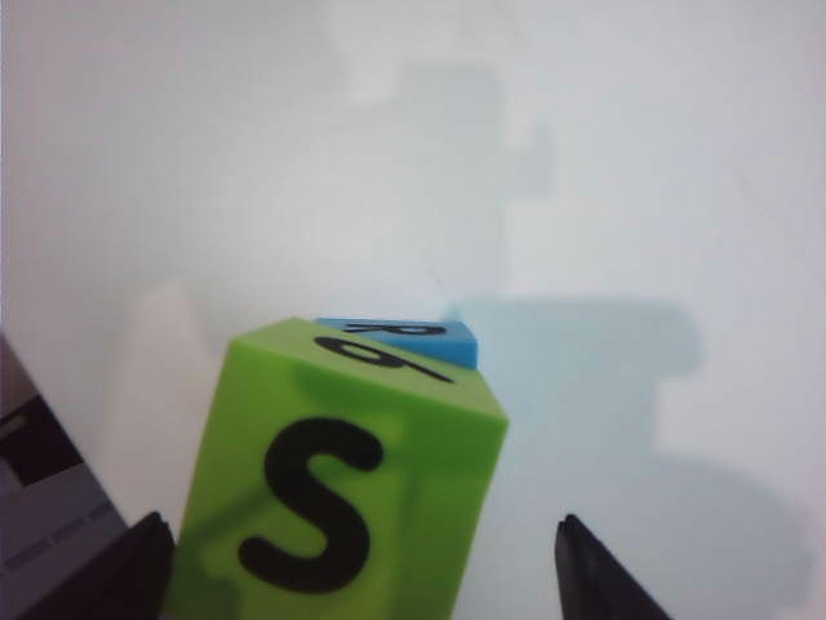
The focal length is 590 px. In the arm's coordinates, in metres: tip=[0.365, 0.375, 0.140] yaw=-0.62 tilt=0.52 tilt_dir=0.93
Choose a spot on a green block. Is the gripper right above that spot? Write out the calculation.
Green block: pixel (349, 452)
Where the gripper would land: (370, 517)
Error right in the picture ≈ -0.004 m
Error up in the picture ≈ 0.012 m
Picture right, in the arm's axes = (cos(yaw), sin(yaw)) = (cos(-0.62), sin(-0.62)) = (0.814, -0.581)
Picture up, in the arm's axes = (-sin(yaw), cos(yaw)) = (0.581, 0.814)
Move = error right · picture right + error up · picture up = -0.004 · (0.814, -0.581) + 0.012 · (0.581, 0.814) = (0.004, 0.012) m
Goal = tip + move = (0.365, 0.375) + (0.004, 0.012) = (0.369, 0.387) m
Distance to move = √(0.004² + 0.012²) = 0.013 m
Lined up (within 0.02 m)? 0.013 < 0.02, so yes
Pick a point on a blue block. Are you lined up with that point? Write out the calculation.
Blue block: pixel (448, 341)
Where the gripper would land: (370, 517)
Error right in the picture ≈ 0.017 m
Error up in the picture ≈ 0.027 m
Picture right, in the arm's axes = (cos(yaw), sin(yaw)) = (cos(-0.62), sin(-0.62)) = (0.814, -0.581)
Picture up, in the arm's axes = (-sin(yaw), cos(yaw)) = (0.581, 0.814)
Move = error right · picture right + error up · picture up = 0.017 · (0.814, -0.581) + 0.027 · (0.581, 0.814) = (0.030, 0.012) m
Goal = tip + move = (0.365, 0.375) + (0.030, 0.012) = (0.395, 0.387) m
Distance to move = √(0.030² + 0.012²) = 0.032 m
Lined up (within 0.02 m)? 0.032 ≥ 0.02, so no
